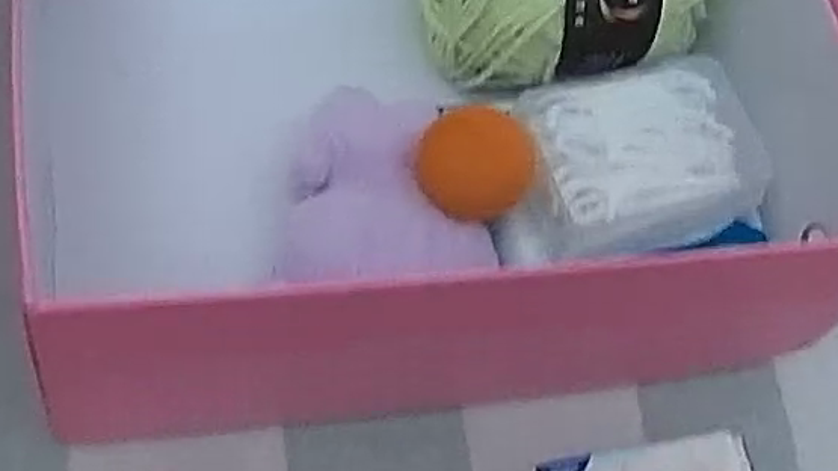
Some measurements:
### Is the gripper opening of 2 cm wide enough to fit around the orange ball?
No

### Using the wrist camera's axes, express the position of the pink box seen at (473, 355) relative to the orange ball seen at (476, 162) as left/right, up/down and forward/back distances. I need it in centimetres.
0.3 cm left, 6.2 cm down, 3.0 cm back

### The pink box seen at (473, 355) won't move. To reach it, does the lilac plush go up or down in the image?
Down

